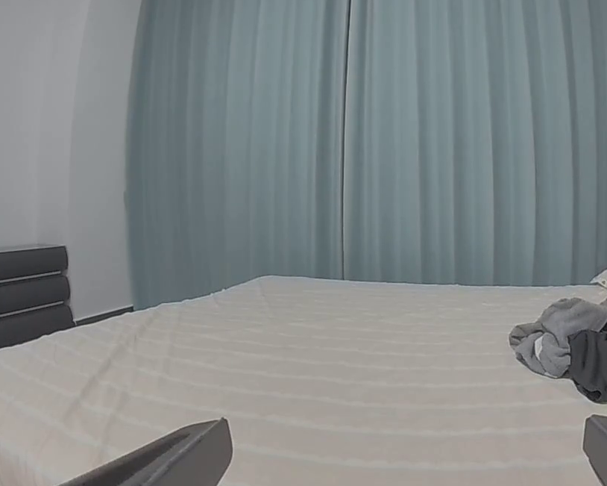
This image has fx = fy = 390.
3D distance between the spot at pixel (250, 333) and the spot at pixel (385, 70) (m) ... 1.56
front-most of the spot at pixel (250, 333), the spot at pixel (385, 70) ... spot at pixel (250, 333)
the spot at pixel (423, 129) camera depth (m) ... 1.84
